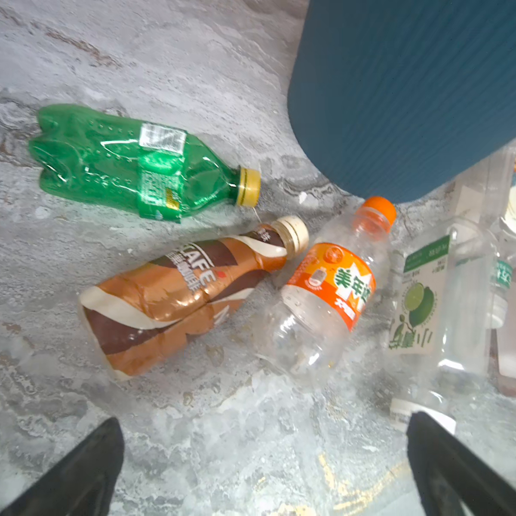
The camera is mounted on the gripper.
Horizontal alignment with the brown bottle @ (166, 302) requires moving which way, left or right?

Left

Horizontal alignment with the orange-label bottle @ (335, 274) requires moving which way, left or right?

Right

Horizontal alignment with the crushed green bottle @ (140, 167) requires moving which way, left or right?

Left

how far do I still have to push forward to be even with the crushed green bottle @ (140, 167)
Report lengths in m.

About 0.16 m

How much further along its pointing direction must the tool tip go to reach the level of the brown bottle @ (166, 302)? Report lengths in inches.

About 3 in

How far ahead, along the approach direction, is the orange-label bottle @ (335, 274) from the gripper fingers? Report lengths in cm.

About 11 cm

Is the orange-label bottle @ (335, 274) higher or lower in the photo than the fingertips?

Higher

